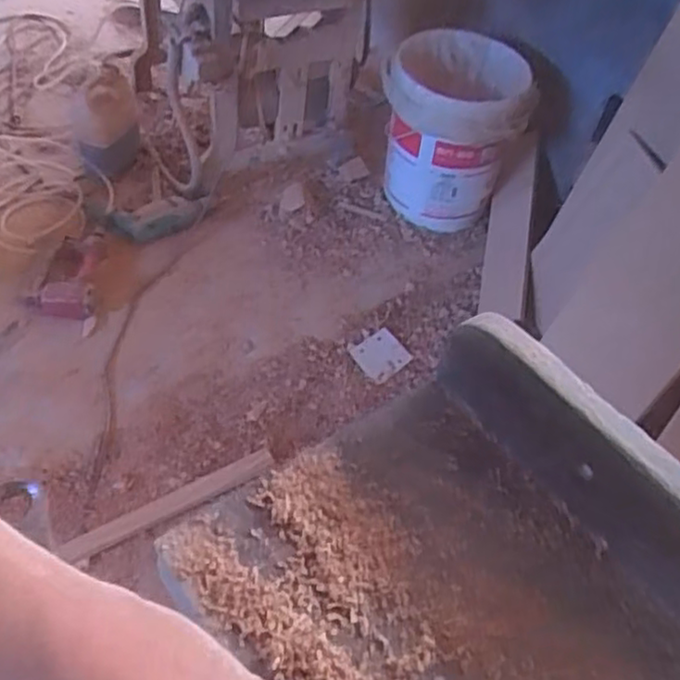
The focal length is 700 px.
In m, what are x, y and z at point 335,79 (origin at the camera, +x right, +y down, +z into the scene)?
(-0.010, -0.625, 1.688)

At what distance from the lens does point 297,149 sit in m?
1.81

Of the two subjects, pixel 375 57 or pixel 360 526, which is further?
pixel 375 57

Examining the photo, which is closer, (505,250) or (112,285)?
(112,285)

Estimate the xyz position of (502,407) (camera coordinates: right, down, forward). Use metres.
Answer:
(0.107, 0.044, 0.463)

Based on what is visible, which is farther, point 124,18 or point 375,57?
point 124,18

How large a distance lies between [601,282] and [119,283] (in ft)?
3.20

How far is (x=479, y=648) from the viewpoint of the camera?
1.235 ft

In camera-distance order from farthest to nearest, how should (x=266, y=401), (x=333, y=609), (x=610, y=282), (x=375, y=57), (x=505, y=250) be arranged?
(x=375, y=57), (x=505, y=250), (x=266, y=401), (x=610, y=282), (x=333, y=609)

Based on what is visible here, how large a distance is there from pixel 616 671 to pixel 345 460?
0.19 m

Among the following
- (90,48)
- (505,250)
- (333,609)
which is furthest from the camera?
(90,48)

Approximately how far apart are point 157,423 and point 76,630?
122.2 cm

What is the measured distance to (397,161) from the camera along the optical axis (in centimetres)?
170.0

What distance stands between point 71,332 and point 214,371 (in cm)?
30.0

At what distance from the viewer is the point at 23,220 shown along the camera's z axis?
5.504 feet

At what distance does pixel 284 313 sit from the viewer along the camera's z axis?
5.177 feet

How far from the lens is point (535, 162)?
1.72 meters

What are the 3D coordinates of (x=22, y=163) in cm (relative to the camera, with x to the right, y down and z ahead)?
(-82.4, -45.8, 182.8)

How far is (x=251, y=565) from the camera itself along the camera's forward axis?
15.39 inches

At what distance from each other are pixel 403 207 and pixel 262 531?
4.866 feet

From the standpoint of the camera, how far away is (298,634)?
0.37 m

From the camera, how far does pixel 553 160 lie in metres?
1.71

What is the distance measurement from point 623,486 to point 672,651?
0.09 m
